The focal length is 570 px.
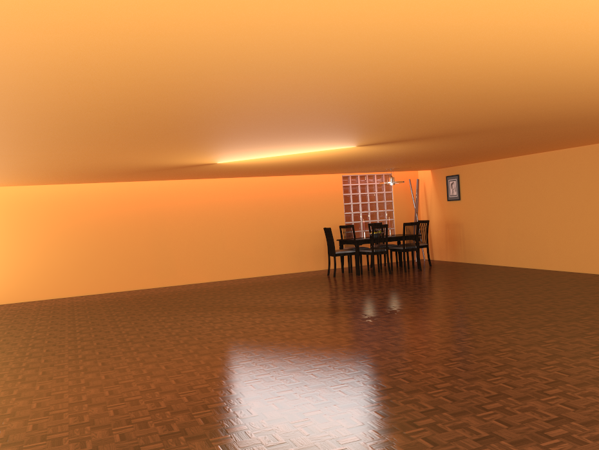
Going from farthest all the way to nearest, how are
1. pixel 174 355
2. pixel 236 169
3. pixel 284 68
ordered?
pixel 236 169, pixel 174 355, pixel 284 68

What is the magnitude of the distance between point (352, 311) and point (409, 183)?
567 centimetres

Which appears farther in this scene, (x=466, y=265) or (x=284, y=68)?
(x=466, y=265)

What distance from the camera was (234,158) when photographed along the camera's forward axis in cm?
637

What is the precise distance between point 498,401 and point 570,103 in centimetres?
224

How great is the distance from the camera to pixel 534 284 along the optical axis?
7.01 m

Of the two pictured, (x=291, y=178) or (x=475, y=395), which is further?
(x=291, y=178)

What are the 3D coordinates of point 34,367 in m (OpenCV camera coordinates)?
(-2.08, 1.11, 4.47)

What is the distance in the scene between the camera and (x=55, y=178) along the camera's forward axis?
289 inches

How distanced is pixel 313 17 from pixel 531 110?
288 centimetres

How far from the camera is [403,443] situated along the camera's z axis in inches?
101

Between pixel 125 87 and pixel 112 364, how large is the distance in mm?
2474

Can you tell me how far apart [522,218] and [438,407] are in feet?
21.1

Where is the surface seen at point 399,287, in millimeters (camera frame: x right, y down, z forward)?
(1322, 826, 7568)

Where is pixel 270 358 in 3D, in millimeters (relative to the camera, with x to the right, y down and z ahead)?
(-219, 995, 4259)

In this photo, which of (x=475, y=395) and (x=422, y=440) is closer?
(x=422, y=440)

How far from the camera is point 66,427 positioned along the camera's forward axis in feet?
10.1

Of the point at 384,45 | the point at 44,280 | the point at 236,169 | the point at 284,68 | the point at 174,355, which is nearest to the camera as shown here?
the point at 384,45

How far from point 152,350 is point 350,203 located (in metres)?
6.48

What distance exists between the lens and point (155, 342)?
16.8 ft

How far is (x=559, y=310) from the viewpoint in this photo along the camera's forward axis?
5.33 m

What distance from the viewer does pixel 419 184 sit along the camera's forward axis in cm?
1123

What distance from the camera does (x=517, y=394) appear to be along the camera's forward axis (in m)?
3.11
